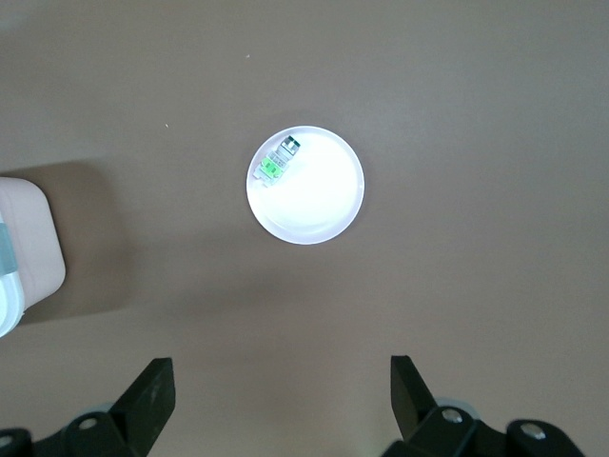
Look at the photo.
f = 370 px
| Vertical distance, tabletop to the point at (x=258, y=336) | 0 millimeters |
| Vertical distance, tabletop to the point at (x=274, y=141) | 15 millimeters |
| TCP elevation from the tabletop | 445 millimeters |
